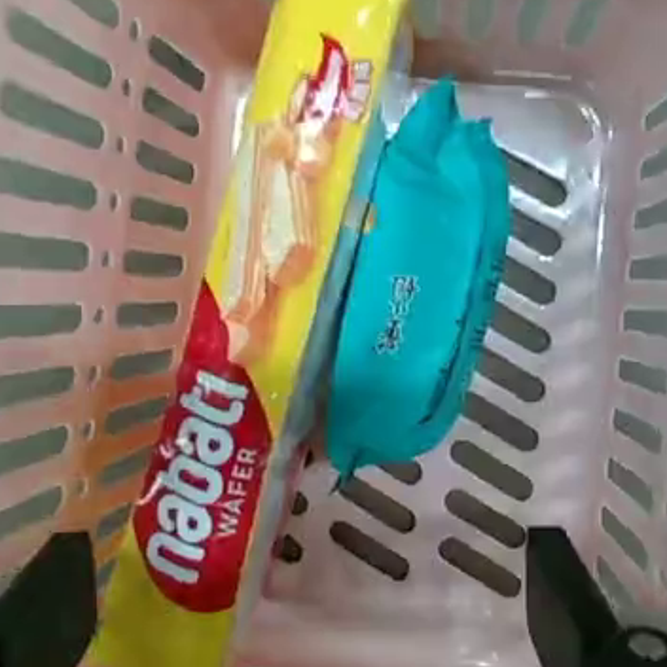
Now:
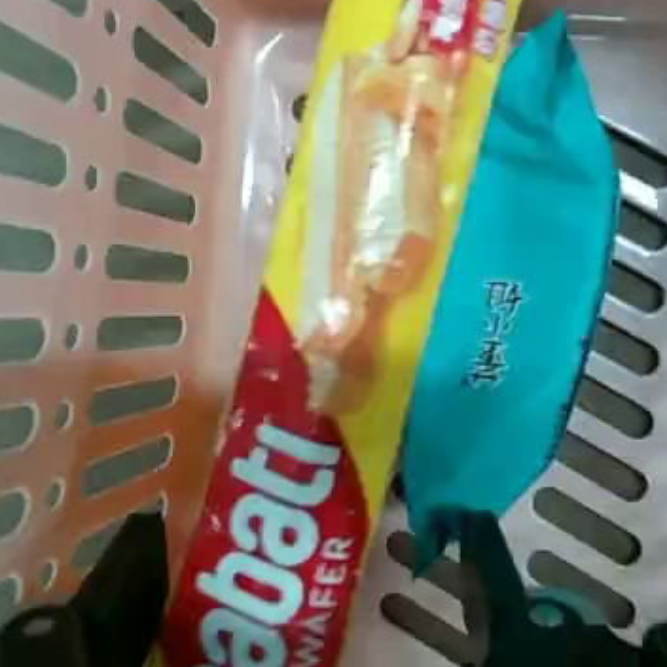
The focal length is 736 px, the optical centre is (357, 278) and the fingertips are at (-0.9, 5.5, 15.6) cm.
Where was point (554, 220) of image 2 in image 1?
[440, 230]
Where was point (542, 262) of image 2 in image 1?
[432, 261]
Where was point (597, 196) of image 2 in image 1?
[469, 212]
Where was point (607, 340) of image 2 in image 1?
[508, 324]
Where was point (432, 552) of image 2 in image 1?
[346, 474]
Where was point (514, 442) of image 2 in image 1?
[404, 395]
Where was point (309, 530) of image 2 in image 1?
[227, 441]
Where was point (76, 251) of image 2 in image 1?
[103, 255]
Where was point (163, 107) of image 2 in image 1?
[164, 143]
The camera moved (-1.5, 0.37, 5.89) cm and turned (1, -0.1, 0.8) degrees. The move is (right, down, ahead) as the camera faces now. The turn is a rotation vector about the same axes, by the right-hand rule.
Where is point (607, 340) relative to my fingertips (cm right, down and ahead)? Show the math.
In image 1: (508, 324)
Lens distortion: small
With the camera's turn undone = (508, 324) rotated by (-1, 0.1, -0.8) degrees = (510, 335)
Disparity in x = 510 - 607 = -97 px
Pixels from centre = 510 - 357 = 153 px
Depth = (focal length * move right - pixels from centre * move ahead) / disparity = (736 * (-1.5) - 153 * 5.89) / (-97) = (-1104 - 901.17) / (-97) = -2005.17 / (-97) = 20.7 cm
Right of the camera = (x - centre x) * depth / focal length = (607 - 357) * 20.7 / 736 = 7.0 cm
Down from the camera = (y - centre y) * depth / focal length = (340 - 278) * 20.7 / 736 = 1.7 cm
From the fingertips = (right, down, depth) - fingertips = (7.0, 1.7, 20.7) - (-0.9, 5.5, 15.6) = (7.9, -3.8, 5.1) cm
Between the fingers? no
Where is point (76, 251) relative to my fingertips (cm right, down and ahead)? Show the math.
In image 1: (103, 255)
Lens distortion: small
With the camera's turn undone = (103, 255) rotated by (-1, 0.1, -0.8) degrees = (104, 271)
Disparity in x = 104 - 76 = 28 px
Pixels from centre = 104 - 357 = -253 px
Depth = (focal length * move right - pixels from centre * move ahead) / disparity = (736 * (-1.5) - (-253) * 5.89) / 28 = (-1104 - (-1490.17)) / 28 = 386.17 / 28 = 13.8 cm
Right of the camera = (x - centre x) * depth / focal length = (76 - 357) * 13.8 / 736 = -5.3 cm
Down from the camera = (y - centre y) * depth / focal length = (251 - 278) * 13.8 / 736 = -0.5 cm
From the fingertips = (right, down, depth) - fingertips = (-5.3, -0.5, 13.8) - (-0.9, 5.5, 15.6) = (-4.4, -6.0, -1.8) cm
Between the fingers? no
